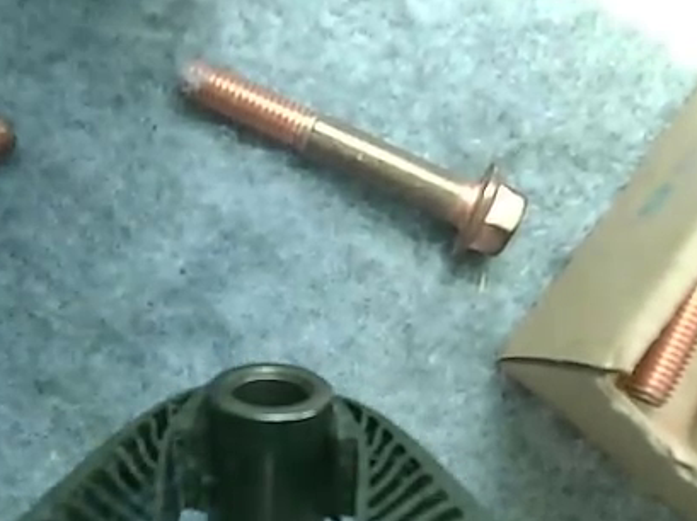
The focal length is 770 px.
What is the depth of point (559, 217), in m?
0.17
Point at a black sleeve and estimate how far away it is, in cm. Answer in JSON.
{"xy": [261, 491], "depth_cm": 11.5}
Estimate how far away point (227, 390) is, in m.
0.12
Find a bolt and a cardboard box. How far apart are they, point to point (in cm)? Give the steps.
Bolt: pixel (351, 160), depth ~ 15.8 cm
Cardboard box: pixel (626, 256), depth ~ 13.5 cm
Difference across the image ~ 5.1 cm
Depth difference = 15.8 - 13.5 = 2.3 cm
Total distance = sqrt(difference across the image**2 + depth difference**2) = sqrt(5.1**2 + 2.3**2) = 5.6 cm
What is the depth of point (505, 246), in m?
0.15
